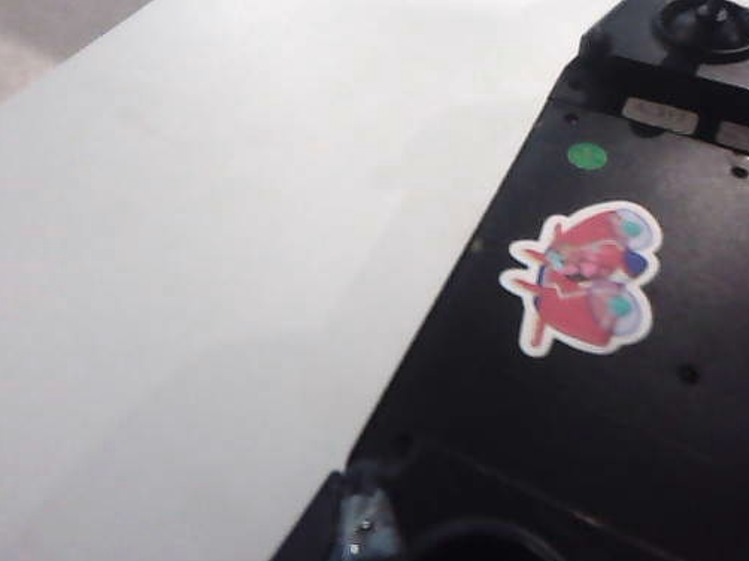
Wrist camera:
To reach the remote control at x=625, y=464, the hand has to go right.
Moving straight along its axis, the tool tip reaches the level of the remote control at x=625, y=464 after 0.03 metres.
